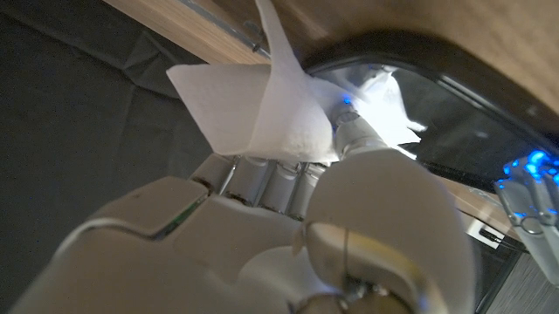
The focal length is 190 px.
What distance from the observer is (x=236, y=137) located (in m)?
0.102

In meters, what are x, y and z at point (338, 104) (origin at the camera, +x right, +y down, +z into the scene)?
(0.031, -0.031, 0.108)

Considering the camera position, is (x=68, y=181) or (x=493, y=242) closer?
(x=68, y=181)

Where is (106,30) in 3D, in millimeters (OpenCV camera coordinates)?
(-327, -229, 359)

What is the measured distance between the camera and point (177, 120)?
0.409 m

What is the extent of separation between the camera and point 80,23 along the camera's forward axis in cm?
35.2

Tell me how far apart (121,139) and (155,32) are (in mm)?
209

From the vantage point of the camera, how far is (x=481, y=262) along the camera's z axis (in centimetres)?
60.4

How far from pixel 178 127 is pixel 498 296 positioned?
3.364ft

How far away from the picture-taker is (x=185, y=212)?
2.52 inches

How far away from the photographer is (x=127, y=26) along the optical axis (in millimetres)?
362

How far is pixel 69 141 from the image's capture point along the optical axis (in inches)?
15.36

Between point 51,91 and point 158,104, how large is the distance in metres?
0.185

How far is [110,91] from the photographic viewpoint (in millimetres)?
381

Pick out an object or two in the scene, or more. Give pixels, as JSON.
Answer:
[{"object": "white tissue", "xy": [272, 115]}, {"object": "glass", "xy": [476, 118]}]

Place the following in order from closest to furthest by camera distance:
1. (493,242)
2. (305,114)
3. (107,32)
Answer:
(305,114) → (107,32) → (493,242)

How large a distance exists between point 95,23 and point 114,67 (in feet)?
0.234

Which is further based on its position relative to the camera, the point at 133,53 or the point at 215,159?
the point at 133,53
